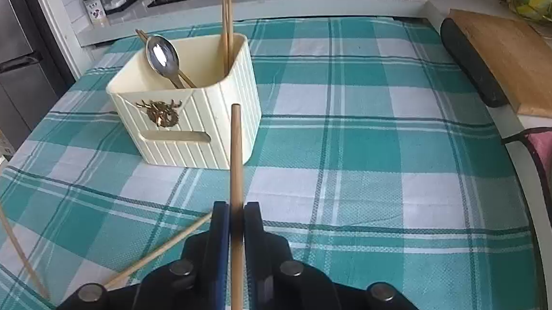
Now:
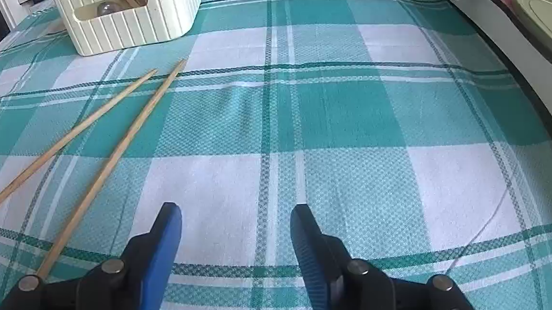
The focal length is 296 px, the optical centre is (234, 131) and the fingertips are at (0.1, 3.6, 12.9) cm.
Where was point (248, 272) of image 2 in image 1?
out of view
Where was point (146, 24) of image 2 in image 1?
[209, 155]
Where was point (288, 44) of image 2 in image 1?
[335, 198]
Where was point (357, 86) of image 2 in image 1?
[381, 257]
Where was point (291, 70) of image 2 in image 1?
[331, 233]
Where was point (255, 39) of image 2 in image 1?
[307, 186]
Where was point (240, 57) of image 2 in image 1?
[290, 210]
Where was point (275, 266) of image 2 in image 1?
out of view
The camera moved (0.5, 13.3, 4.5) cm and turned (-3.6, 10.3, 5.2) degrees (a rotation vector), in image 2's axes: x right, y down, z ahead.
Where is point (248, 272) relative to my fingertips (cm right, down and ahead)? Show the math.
In image 1: out of view, so can't triangulate
Estimated depth ≈ 14.3 cm
Right of the camera ≈ 0.8 cm
Down from the camera ≈ 7.4 cm
From the fingertips = (right, down, depth) − fingertips = (0.8, 7.4, 14.3) − (0.1, 3.6, 12.9) = (0.7, 3.8, 1.4) cm
Between the fingers? no
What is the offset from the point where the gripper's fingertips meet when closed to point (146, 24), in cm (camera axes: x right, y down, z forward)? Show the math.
In image 1: (209, 155)
Lens distortion: too large to triangulate
Estimated depth ≈ 30.4 cm
Right of the camera ≈ -9.7 cm
Down from the camera ≈ -12.0 cm
From the fingertips = (right, down, depth) − fingertips = (-9.7, -12.0, 30.4) − (0.1, 3.6, 12.9) = (-9.8, -15.6, 17.5) cm
Between the fingers? no
